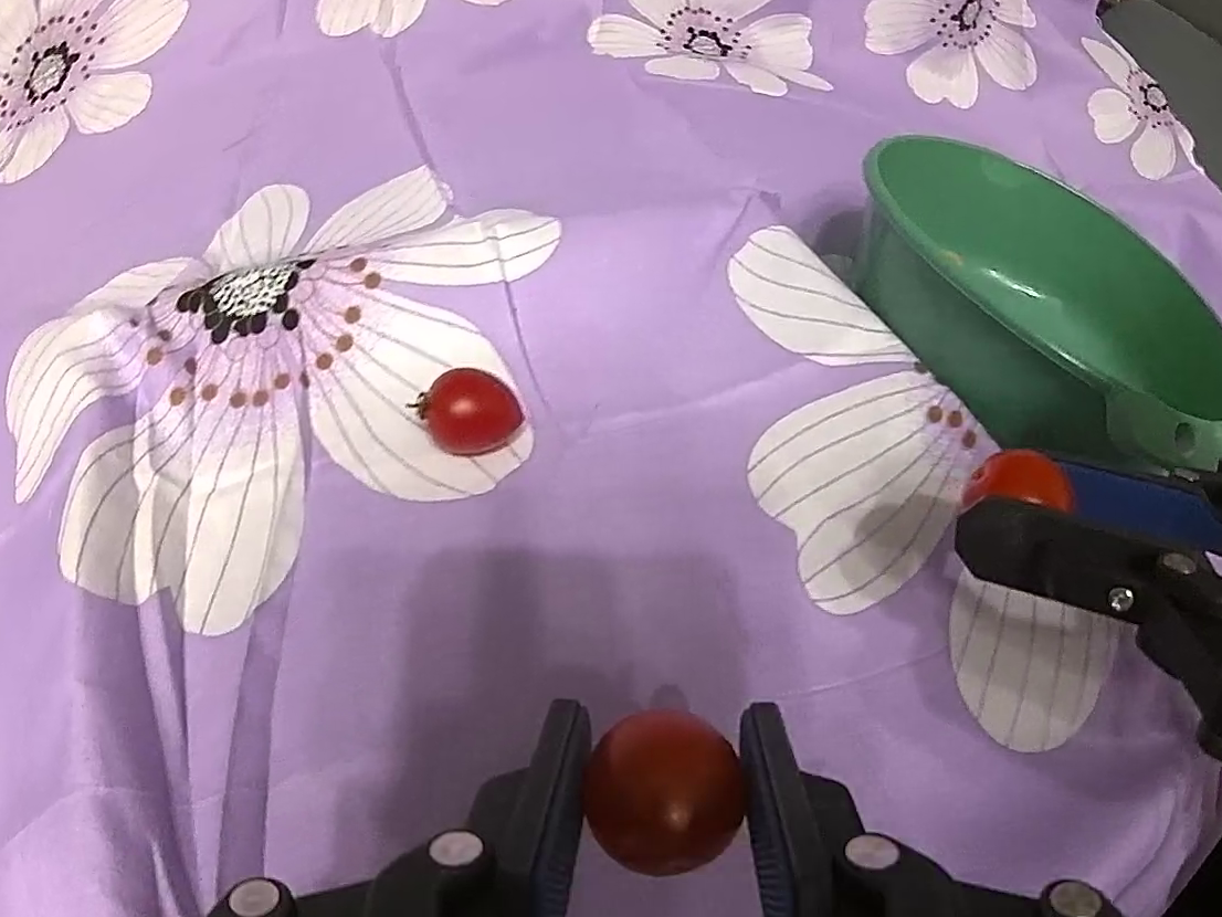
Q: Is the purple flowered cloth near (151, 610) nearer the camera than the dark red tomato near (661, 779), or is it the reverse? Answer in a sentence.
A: Of the purple flowered cloth near (151, 610) and the dark red tomato near (661, 779), the shallower in depth is the dark red tomato.
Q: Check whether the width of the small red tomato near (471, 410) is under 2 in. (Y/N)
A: Y
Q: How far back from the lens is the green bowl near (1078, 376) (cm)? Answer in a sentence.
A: From where the picture was taken, the green bowl near (1078, 376) is about 18.5 cm away.
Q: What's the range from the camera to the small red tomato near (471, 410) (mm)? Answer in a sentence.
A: Relative to the camera, the small red tomato near (471, 410) sits at a depth of 199 mm.
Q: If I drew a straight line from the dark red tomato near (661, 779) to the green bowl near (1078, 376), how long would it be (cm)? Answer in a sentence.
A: The actual distance between the dark red tomato near (661, 779) and the green bowl near (1078, 376) is close to 18.1 cm.
